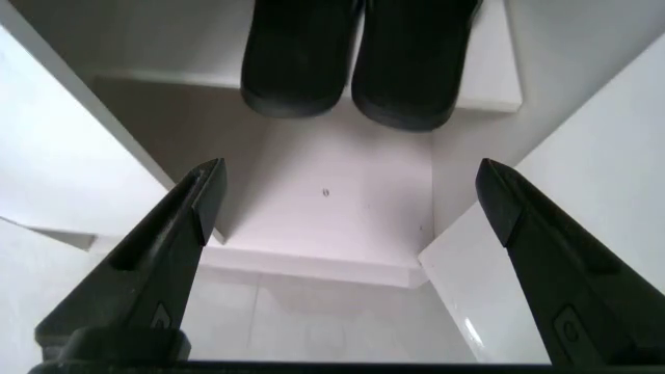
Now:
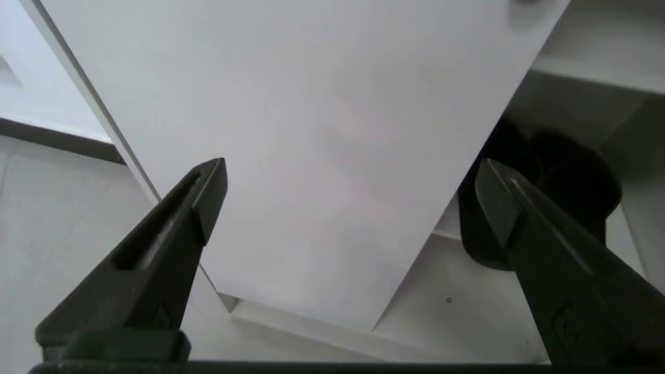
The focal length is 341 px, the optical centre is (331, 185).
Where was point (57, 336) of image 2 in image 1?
on the gripper
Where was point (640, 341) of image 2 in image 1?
on the gripper
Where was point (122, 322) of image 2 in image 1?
on the gripper
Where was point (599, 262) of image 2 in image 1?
on the gripper
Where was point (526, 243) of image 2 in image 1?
on the gripper
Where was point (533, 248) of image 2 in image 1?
on the gripper
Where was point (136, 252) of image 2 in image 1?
on the gripper
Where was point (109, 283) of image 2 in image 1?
on the gripper
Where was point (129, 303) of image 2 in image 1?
on the gripper
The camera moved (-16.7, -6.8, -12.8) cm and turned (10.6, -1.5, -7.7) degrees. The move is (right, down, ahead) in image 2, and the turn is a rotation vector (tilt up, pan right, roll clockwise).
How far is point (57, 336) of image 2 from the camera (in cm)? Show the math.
In image 1: it moves with the camera, so can't triangulate
Depth by eye ≈ 6.0 cm
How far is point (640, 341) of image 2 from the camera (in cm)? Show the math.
In image 1: it moves with the camera, so can't triangulate
Depth by eye ≈ 6.2 cm
